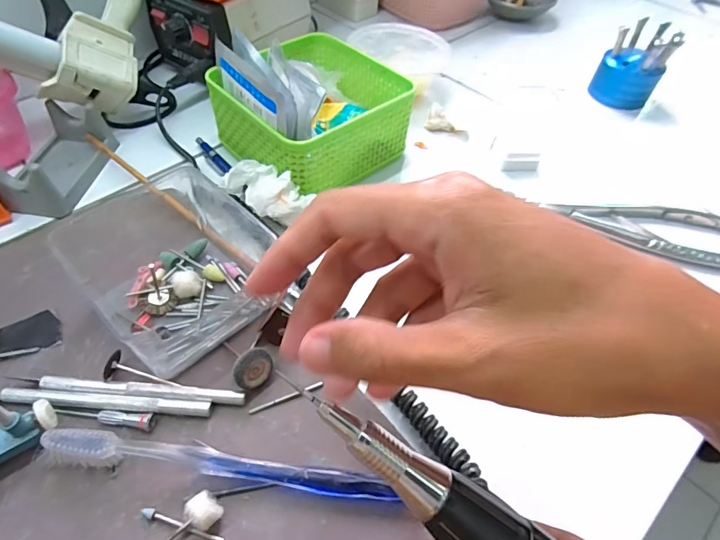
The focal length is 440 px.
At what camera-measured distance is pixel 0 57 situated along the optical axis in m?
0.320

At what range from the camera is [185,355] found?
0.850ft

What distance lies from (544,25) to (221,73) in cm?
46.4

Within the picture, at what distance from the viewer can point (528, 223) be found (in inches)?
5.02

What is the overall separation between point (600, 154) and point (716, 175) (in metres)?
0.101

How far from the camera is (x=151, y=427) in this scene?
9.14 inches

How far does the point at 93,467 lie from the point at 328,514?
12.3 centimetres

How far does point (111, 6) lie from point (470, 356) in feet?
1.445

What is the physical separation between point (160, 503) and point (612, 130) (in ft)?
1.632

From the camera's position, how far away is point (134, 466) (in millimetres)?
225

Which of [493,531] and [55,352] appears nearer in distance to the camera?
[493,531]

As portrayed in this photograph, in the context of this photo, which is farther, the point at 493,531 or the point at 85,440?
the point at 85,440

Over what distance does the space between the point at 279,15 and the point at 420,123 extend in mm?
177

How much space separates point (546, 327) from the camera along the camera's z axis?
12.2 cm

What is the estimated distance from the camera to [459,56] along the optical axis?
1.704ft

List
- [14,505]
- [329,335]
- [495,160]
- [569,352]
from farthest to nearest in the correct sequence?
1. [495,160]
2. [14,505]
3. [329,335]
4. [569,352]

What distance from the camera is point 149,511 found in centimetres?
20.9

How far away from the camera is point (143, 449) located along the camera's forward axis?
218mm

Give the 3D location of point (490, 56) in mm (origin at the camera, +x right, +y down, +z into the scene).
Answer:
(152, -249, 530)

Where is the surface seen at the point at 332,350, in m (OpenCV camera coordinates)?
(-0.009, 0.026, 0.144)

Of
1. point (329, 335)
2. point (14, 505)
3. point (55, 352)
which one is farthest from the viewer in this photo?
point (55, 352)

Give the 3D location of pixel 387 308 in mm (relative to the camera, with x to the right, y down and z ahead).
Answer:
(11, 15, 179)
